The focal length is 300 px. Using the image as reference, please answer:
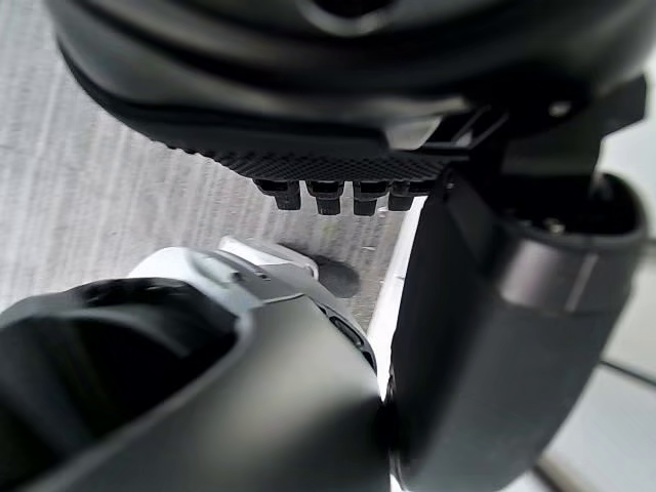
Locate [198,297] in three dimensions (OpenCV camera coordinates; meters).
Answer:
(-0.044, 0.011, 0.093)

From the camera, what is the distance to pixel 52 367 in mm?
64

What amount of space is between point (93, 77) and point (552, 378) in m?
0.088

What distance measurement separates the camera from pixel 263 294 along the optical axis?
101mm

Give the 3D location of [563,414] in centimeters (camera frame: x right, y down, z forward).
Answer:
(3.5, 2.5, 4.9)

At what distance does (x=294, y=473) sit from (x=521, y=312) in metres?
0.050

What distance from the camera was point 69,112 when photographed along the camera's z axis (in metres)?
0.583

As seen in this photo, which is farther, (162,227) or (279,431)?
(162,227)

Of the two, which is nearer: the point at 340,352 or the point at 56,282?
the point at 340,352

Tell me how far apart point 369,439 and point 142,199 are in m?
0.676

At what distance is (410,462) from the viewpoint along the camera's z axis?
6.5 centimetres

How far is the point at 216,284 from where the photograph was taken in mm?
103

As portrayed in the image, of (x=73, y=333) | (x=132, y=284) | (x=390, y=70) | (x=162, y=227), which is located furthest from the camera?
(x=162, y=227)

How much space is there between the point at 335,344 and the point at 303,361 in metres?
0.015

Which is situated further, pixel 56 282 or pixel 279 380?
pixel 56 282

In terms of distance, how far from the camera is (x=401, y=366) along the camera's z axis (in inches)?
2.67

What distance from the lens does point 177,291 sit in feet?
0.304

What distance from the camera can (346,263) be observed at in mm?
609

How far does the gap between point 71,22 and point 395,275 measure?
58.5 cm

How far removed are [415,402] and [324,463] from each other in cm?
2.3

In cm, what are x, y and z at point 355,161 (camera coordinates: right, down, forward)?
(0.3, -2.2, 6.6)

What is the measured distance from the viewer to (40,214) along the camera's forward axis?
0.598 metres

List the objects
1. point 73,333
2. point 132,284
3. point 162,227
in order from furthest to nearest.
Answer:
1. point 162,227
2. point 132,284
3. point 73,333
